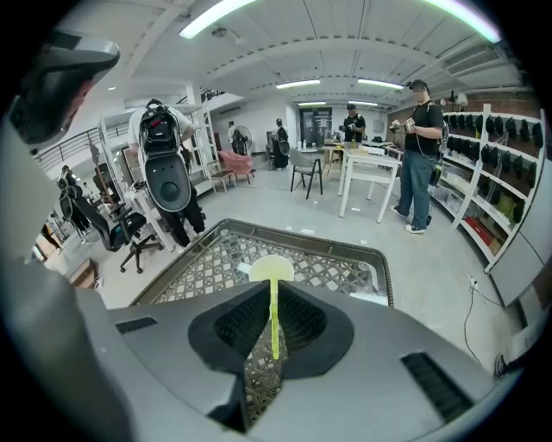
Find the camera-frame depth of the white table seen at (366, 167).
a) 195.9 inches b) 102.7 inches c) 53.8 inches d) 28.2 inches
c
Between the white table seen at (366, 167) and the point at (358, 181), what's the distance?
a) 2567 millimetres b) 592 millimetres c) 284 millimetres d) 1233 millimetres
d
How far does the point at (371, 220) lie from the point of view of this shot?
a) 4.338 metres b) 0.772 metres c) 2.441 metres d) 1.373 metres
d
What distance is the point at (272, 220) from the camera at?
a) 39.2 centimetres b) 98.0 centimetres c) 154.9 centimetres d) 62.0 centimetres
c
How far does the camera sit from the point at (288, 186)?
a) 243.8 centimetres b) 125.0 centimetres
a
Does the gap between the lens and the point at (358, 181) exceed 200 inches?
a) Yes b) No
b
